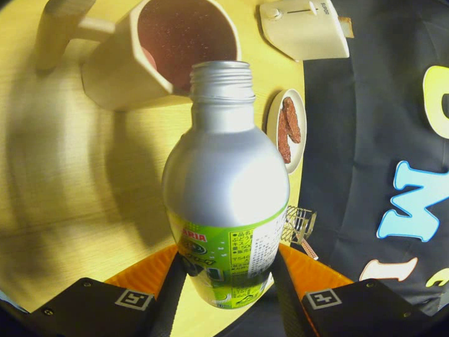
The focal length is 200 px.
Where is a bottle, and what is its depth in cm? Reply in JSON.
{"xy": [225, 183], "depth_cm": 7.6}
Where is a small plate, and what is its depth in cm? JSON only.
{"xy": [272, 124], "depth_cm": 40.3}
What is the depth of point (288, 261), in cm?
11.1
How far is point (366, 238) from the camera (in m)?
0.583
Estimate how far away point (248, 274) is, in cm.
10.1
